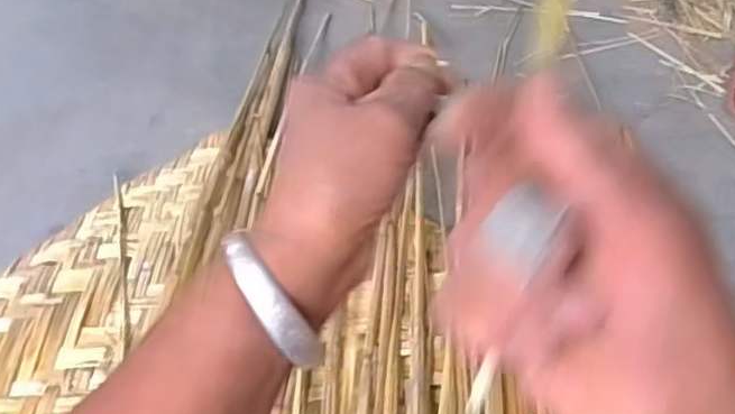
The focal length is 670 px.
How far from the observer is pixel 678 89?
3.718 feet

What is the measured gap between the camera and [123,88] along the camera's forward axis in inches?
56.41

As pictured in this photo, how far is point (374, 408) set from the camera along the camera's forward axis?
73.6 cm

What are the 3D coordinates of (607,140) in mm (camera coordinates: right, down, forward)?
(72, -20, 192)

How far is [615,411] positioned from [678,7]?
136.5cm

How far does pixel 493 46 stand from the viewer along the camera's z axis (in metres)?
1.327

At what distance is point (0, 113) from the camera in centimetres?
136.2

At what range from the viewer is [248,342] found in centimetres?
26.6

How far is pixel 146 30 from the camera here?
1.623 meters

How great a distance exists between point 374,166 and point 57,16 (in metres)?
1.695

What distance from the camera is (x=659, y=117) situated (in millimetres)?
1109

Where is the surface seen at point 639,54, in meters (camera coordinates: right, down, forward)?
(0.525, -0.295, 1.227)

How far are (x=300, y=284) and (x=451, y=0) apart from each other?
1335 millimetres

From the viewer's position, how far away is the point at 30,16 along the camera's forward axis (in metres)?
1.770

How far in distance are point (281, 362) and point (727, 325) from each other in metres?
0.169

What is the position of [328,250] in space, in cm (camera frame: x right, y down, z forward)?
(-1.4, 1.7, 27.3)
